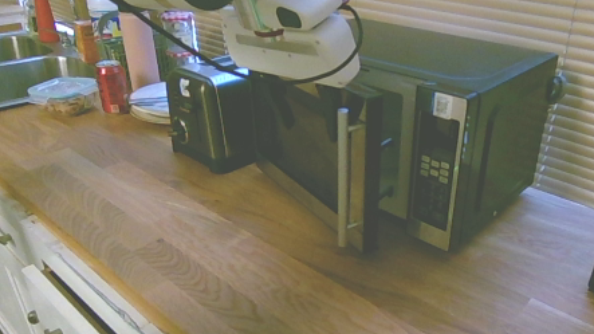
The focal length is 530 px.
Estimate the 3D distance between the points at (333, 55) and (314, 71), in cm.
4.9
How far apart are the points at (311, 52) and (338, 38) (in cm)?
4.1
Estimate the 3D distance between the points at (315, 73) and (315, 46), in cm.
3.8
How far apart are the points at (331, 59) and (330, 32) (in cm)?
2.8
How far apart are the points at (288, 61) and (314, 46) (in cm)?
5.4
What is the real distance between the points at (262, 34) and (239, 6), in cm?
4.2
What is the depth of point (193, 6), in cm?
49.6
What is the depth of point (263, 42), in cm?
65.0
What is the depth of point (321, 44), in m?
0.57
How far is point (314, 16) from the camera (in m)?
0.56
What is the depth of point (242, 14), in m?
0.59
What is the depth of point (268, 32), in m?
0.61
